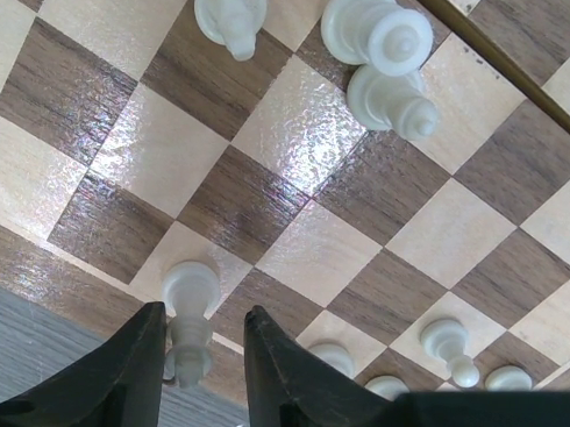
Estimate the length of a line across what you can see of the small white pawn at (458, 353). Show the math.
Actual size ≈ 2.3 cm
Edge pixels: (429, 324), (480, 375)
Apparent size = sqrt((480 - 429)^2 + (375 - 324)^2) = 72 px
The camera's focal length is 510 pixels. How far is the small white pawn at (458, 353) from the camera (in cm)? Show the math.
Depth = focal length * actual size / apparent size = 510 * 2.3 / 72 = 16.3 cm
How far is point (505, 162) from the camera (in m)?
0.15
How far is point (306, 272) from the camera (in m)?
0.17
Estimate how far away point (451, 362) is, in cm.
16.6
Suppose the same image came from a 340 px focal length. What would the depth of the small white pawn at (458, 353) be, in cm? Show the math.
Depth = focal length * actual size / apparent size = 340 * 2.3 / 72 = 10.9 cm
